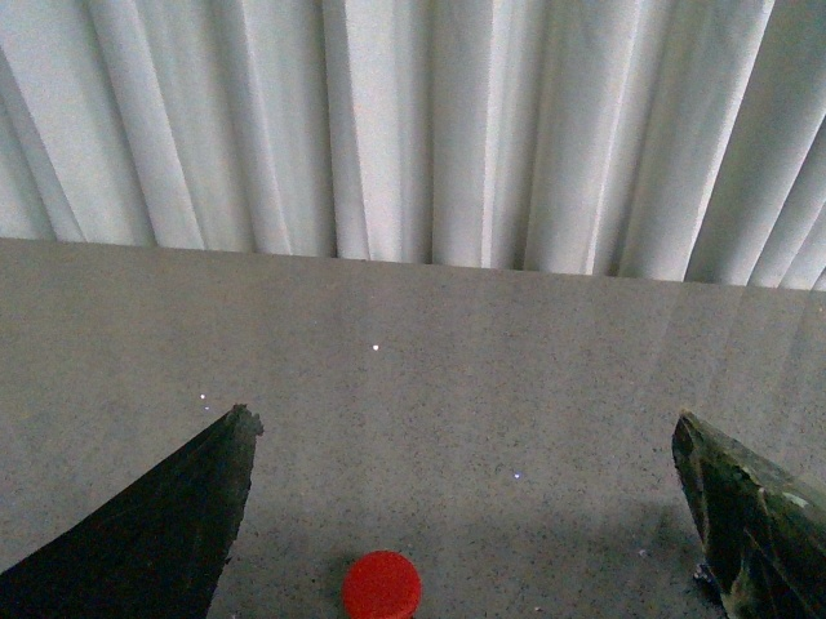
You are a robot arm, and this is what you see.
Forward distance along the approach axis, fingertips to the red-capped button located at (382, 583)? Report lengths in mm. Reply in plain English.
The axial distance from the jaws to the red-capped button located at (382, 583) is 69 millimetres.
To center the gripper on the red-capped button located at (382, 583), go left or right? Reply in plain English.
The lateral correction needed for the red-capped button located at (382, 583) is to the left.
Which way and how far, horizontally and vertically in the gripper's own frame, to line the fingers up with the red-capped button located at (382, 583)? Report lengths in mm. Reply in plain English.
The in-plane displacement from the gripper axis to the red-capped button located at (382, 583) amounts to 23 millimetres to the left and 161 millimetres down.
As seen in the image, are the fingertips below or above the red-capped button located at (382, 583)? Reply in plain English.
In the image, the fingertips are above the red-capped button located at (382, 583).
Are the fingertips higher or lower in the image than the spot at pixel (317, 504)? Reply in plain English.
The fingertips are higher in the image.
